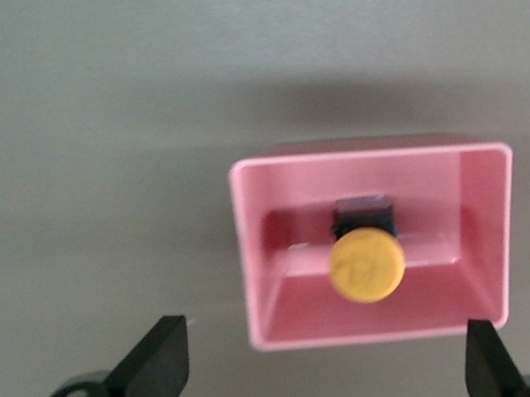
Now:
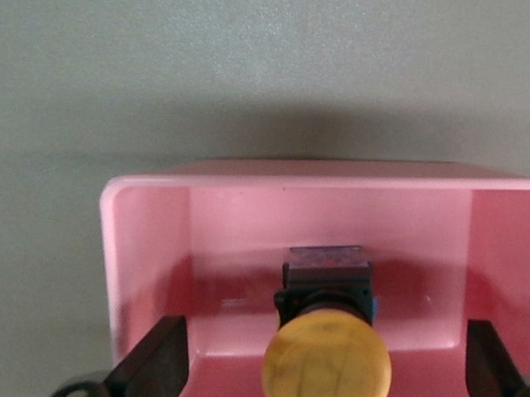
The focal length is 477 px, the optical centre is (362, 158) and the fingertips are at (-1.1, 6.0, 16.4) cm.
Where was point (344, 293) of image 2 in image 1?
[375, 222]
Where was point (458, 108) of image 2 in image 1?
[445, 81]
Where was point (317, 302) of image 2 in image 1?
[358, 227]
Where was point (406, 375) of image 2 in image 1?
[424, 279]
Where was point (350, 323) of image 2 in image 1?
[378, 234]
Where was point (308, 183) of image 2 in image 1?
[348, 155]
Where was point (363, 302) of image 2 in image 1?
[387, 226]
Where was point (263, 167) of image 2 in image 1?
[318, 146]
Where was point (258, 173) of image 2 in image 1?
[315, 151]
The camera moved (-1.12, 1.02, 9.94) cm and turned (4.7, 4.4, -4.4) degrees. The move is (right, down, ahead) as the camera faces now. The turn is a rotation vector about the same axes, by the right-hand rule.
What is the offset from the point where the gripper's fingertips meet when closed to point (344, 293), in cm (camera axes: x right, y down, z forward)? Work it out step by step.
Match in image 1: (375, 222)
Lens distortion: small
With the camera's turn undone = (375, 222) rotated by (-4.7, -4.4, 4.4) degrees = (332, 262)
Shift in y = 262 - 293 = -31 px
Pixels from centre = 262 - 158 = 104 px
Depth = (focal length * move down - pixels from centre * move ahead) / shift = (477 * 1.02 - 104 * 9.94) / (-31) = (486.54 - 1033.76) / (-31) = -547.22 / (-31) = 17.7 cm
Right of the camera = (x - centre x) * depth / focal length = (344 - 362) * 17.7 / 477 = -0.7 cm
Down from the camera = (y - centre y) * depth / focal length = (293 - 158) * 17.7 / 477 = 5.0 cm
Offset = (right, down, depth) - fingertips = (-0.7, 5.0, 17.7) - (-1.1, 6.0, 16.4) = (0.4, -1.0, 1.3) cm
Between the fingers? maybe
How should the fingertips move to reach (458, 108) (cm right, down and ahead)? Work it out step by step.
Match in image 1: (445, 81)
Lens distortion: small
With the camera's turn undone = (445, 81) rotated by (-4.7, -4.4, 4.4) degrees = (411, 126)
Shift in x = 411 - 458 = -47 px
Pixels from centre = 411 - 362 = 49 px
Depth = (focal length * move right - pixels from centre * move ahead) / shift = (477 * (-1.12) - 49 * 9.94) / (-47) = (-534.24 - 487.06) / (-47) = -1021.3 / (-47) = 21.7 cm
Right of the camera = (x - centre x) * depth / focal length = (458 - 362) * 21.7 / 477 = 4.4 cm
Down from the camera = (y - centre y) * depth / focal length = (108 - 158) * 21.7 / 477 = -2.3 cm
Offset = (right, down, depth) - fingertips = (4.4, -2.3, 21.7) - (-1.1, 6.0, 16.4) = (5.5, -8.3, 5.3) cm
Between the fingers? no
